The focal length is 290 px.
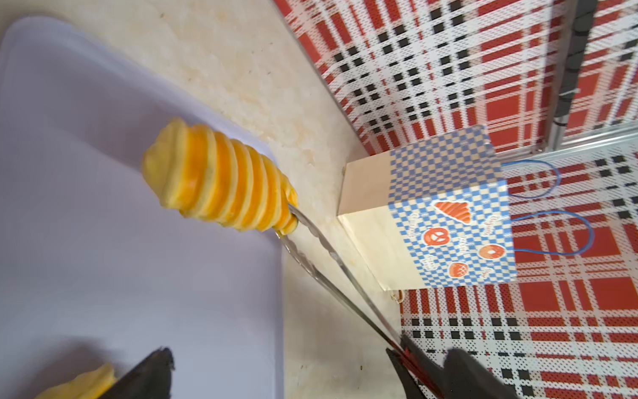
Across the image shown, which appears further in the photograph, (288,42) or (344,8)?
(344,8)

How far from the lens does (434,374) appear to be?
0.26m

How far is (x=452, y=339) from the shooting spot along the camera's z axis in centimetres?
78.7

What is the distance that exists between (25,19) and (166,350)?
22.1 centimetres

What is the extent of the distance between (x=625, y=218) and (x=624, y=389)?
1.160 feet

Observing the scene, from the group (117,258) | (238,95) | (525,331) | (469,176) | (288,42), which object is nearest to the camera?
(117,258)

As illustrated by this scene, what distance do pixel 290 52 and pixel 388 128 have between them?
1.322ft

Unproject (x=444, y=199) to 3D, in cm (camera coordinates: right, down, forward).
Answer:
(20.4, 0.0, 48.0)

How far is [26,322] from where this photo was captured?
0.507 feet

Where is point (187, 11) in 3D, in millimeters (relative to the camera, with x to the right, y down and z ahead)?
(-145, -193, 310)

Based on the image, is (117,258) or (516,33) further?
(516,33)

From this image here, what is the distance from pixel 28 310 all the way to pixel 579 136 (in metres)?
1.09

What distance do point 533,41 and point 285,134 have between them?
20.76 inches

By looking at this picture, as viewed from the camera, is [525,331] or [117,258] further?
[525,331]

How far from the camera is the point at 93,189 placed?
7.72 inches

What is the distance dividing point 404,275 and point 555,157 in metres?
0.56

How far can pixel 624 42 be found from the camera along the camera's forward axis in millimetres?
571

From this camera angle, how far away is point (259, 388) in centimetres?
29.9

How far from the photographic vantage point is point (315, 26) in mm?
585

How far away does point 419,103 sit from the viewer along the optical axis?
74.3cm

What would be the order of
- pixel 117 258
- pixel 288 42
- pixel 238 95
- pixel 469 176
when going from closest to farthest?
pixel 117 258
pixel 238 95
pixel 469 176
pixel 288 42

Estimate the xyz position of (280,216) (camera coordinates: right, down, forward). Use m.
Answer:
(-0.030, 0.012, 0.220)

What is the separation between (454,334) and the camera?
789 millimetres
